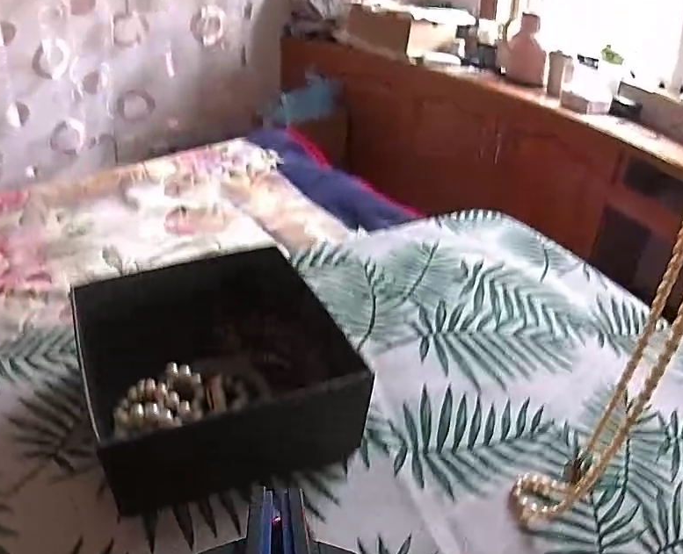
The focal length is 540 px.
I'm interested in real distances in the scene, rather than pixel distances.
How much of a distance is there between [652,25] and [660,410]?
169.7 cm

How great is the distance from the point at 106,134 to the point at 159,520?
2.019 m

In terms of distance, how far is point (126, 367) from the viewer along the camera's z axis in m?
0.303

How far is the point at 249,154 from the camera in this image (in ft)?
4.736

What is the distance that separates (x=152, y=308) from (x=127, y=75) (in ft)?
6.202

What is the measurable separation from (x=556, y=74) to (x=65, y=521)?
67.68 inches

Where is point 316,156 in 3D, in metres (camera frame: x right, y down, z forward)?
(-0.063, -0.340, 1.497)

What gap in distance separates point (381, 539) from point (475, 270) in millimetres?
266

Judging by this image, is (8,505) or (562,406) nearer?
(8,505)

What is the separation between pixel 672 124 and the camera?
137.9cm

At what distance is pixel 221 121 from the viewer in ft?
7.157

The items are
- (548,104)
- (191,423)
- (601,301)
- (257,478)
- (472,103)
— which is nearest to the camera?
(191,423)

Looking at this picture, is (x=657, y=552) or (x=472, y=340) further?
(x=472, y=340)

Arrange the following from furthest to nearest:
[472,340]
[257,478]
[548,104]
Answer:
[548,104]
[472,340]
[257,478]

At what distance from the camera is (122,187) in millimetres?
1257

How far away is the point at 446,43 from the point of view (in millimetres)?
1772

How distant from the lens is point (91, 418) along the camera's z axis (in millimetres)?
202

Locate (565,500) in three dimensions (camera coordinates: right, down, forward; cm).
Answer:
(12.2, 11.2, 25.2)

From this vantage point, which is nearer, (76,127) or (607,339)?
(607,339)

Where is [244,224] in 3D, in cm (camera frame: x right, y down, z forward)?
(-19.8, -11.2, 110.9)

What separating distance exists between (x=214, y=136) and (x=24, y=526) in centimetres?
214.1

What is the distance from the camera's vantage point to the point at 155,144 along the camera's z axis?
6.768ft

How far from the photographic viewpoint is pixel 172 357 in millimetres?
315
